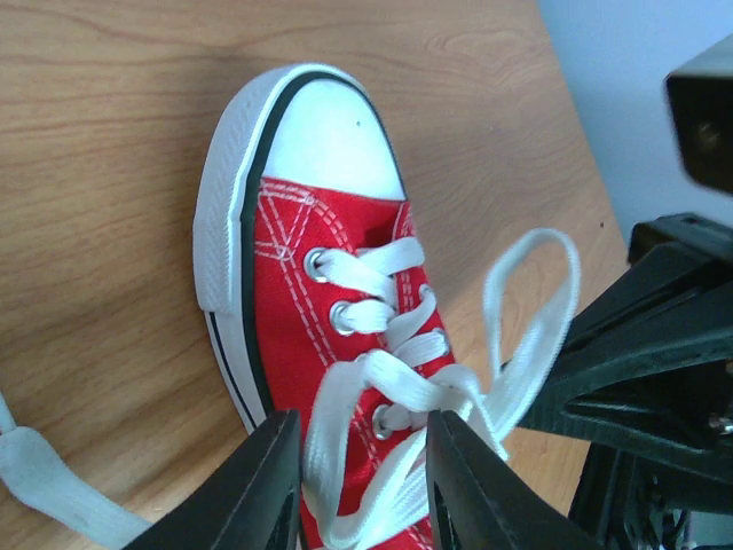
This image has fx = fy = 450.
(1) In this image, is the point at x=294, y=344 over 8 cm away from the camera? True or false?
Solution: true
(2) Between the point at x=254, y=217 and the point at x=663, y=23, how much farther out is the latter?
Solution: roughly 39.9 cm
(3) Find out if the point at x=125, y=94 is farther than 6 cm from the camera
True or false?
Solution: true
